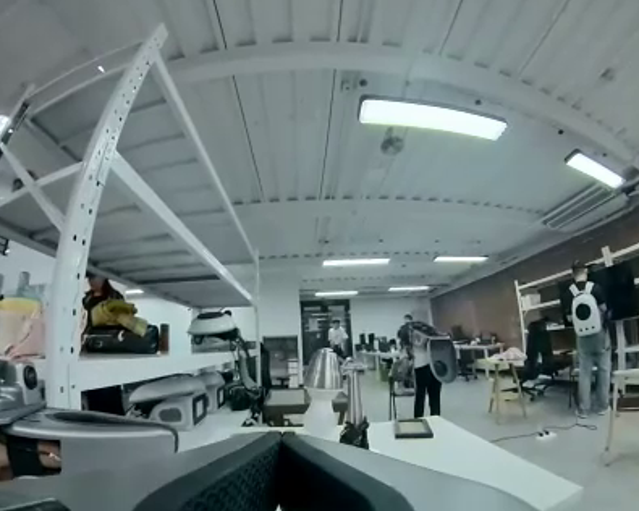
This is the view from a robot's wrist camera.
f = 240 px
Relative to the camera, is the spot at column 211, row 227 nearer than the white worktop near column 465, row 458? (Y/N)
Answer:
N
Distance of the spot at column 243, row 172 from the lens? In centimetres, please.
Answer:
256.7 centimetres
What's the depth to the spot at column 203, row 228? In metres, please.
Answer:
1.534 metres
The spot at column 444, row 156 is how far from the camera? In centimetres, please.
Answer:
255.8 centimetres
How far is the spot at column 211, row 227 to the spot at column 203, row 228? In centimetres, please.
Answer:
6.0 centimetres
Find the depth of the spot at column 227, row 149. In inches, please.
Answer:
87.6 inches
